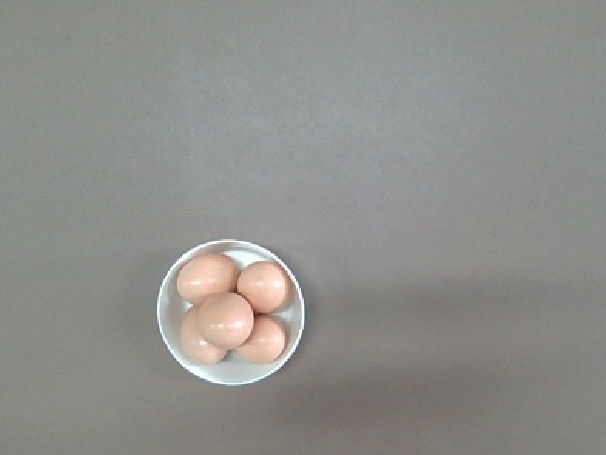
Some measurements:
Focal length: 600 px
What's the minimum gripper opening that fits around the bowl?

It's about 120 millimetres across.

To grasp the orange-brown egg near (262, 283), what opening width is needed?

Approximately 36 millimetres.

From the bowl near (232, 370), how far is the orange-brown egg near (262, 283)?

It comes to 82 millimetres.

